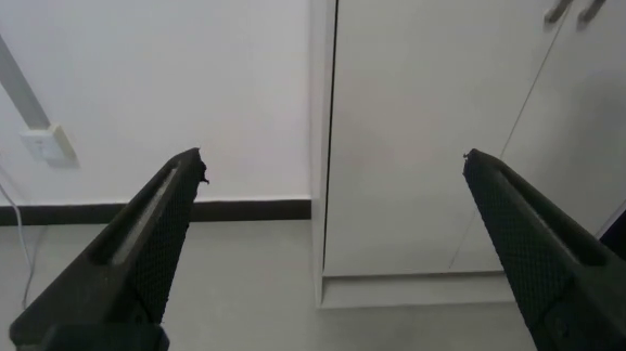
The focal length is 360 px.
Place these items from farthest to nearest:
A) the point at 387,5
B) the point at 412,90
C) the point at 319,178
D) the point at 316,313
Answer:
the point at 316,313 > the point at 319,178 > the point at 412,90 > the point at 387,5

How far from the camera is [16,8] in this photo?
61.9 centimetres

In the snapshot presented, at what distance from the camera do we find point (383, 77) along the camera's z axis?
440 millimetres

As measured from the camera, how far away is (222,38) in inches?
26.69

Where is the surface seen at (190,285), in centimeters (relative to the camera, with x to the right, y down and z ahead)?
(-30.3, 27.0, 85.7)

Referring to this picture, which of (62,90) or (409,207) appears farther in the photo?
(62,90)

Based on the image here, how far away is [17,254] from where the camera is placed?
890 millimetres

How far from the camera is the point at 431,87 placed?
1.495ft

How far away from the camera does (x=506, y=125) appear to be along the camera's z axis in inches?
19.92

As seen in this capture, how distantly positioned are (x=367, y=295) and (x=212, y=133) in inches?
20.80

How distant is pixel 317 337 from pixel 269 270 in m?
0.202

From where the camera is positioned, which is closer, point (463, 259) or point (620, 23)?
point (620, 23)

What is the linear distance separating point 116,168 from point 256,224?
383mm

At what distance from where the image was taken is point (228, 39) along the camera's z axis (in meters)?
0.680

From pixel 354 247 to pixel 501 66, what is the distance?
38.7cm

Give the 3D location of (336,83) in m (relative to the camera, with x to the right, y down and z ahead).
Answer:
(0.028, -0.114, 0.439)

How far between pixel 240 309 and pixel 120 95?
546mm

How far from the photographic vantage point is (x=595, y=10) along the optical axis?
406 millimetres

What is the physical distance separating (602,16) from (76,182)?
106.9cm

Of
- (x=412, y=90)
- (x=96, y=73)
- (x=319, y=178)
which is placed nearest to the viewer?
(x=412, y=90)

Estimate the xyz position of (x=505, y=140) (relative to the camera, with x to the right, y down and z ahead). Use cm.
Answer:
(28.2, -5.2, 52.3)

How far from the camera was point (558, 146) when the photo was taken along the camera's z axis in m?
0.542
